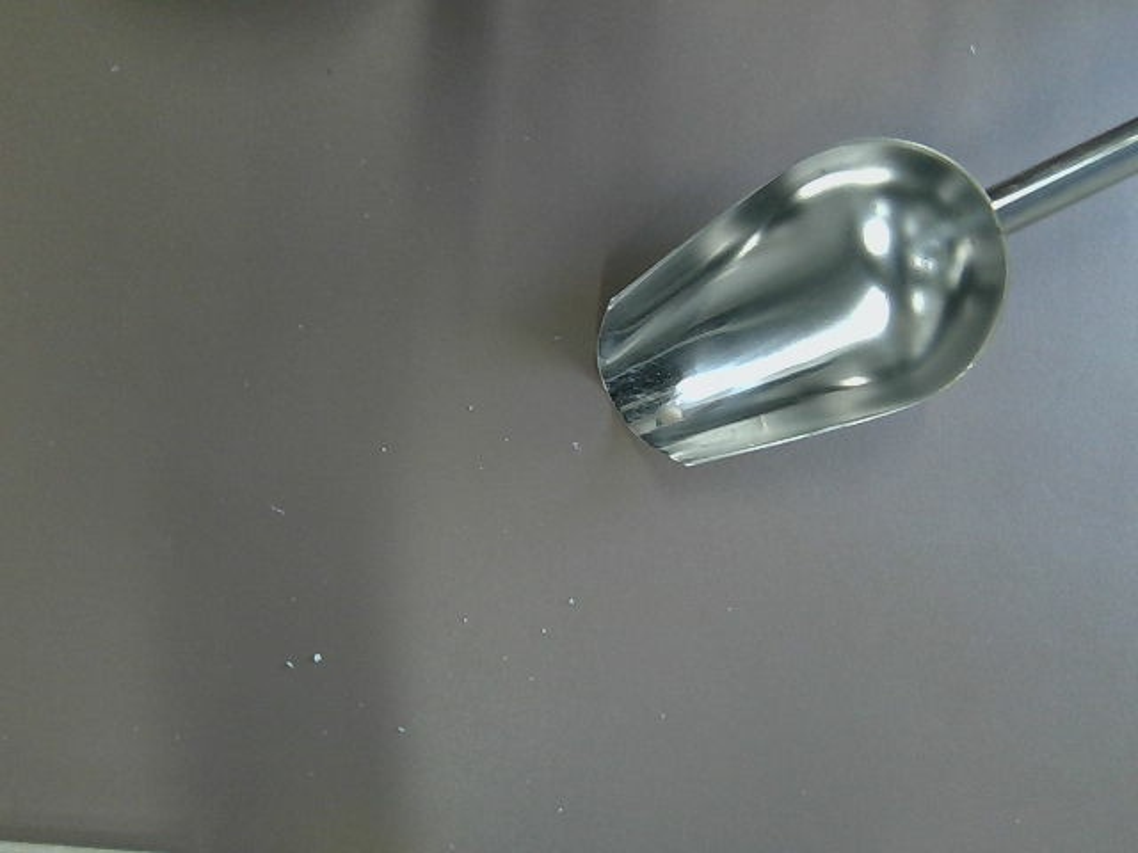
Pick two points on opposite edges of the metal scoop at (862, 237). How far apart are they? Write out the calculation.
Actual span ≈ 9.7 cm
Opposite edges: (820, 152), (938, 388)
Span in pixels = √((938 - 820)² + (388 - 152)²) = 264 px
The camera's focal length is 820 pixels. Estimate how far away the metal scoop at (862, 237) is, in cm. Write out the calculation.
Depth = focal length × actual span / span in pixels = 820 × 9.7 / 264 = 30.1 cm
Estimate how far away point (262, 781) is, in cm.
32.4
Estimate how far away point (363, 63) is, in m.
0.31
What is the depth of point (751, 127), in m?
0.32
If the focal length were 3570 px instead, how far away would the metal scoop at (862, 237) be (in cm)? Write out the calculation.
Depth = focal length × actual span / span in pixels = 3570 × 9.7 / 264 = 131.2 cm
